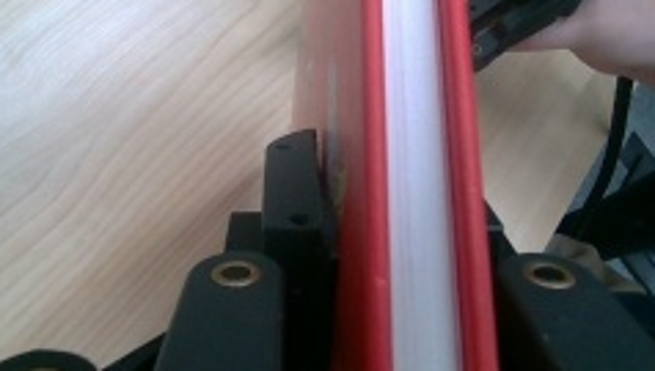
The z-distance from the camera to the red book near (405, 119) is 72 millimeters.
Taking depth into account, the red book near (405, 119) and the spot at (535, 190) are 397 millimeters apart.
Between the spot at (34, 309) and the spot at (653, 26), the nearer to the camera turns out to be the spot at (34, 309).
